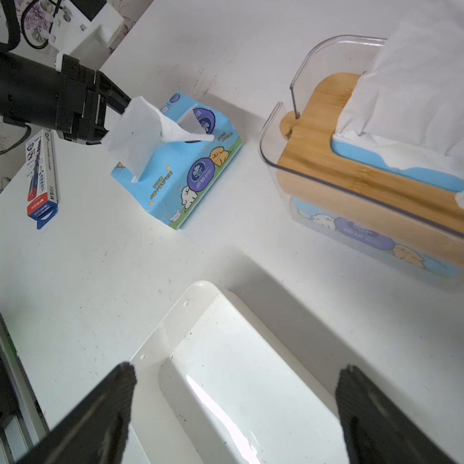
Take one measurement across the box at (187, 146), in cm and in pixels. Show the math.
Real size ≈ 13.1 cm
Edges: (141, 205), (216, 110)
Size in the image = √((216 − 141)² + (205 − 110)²) = 121 px
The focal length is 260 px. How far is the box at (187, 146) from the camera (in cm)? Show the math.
Depth = focal length × real size / size in the image = 260 × 13.1 / 121 = 28.1 cm
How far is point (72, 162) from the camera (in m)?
0.466
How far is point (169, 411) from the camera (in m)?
0.265
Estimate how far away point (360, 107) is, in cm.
19.8
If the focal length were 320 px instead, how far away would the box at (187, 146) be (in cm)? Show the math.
Depth = focal length × real size / size in the image = 320 × 13.1 / 121 = 34.6 cm
